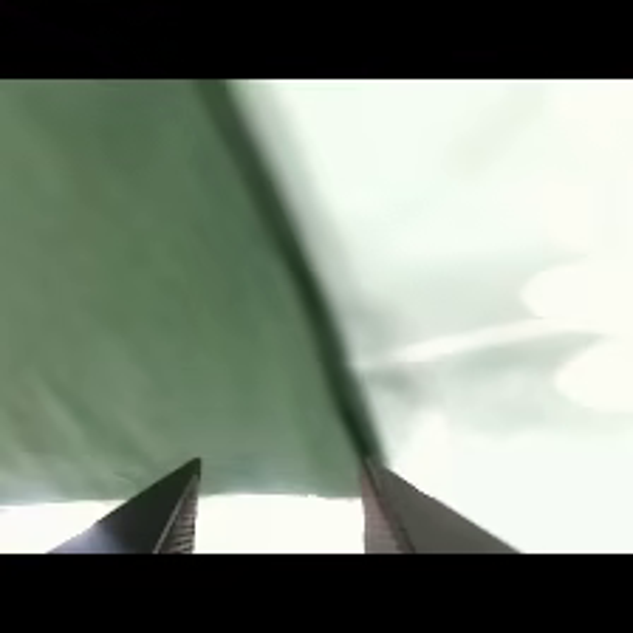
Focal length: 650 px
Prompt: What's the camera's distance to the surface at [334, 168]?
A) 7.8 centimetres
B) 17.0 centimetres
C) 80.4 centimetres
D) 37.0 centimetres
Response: B

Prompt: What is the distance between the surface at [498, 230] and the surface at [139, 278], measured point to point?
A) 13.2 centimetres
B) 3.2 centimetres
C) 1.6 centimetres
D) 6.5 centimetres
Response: A

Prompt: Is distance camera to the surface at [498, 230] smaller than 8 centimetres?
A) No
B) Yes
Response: A

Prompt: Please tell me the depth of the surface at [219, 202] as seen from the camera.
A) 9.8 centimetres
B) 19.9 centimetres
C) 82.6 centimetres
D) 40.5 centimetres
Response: B

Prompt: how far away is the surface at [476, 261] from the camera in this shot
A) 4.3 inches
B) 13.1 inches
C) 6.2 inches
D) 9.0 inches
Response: C

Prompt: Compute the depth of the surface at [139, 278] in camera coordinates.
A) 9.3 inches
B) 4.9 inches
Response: A

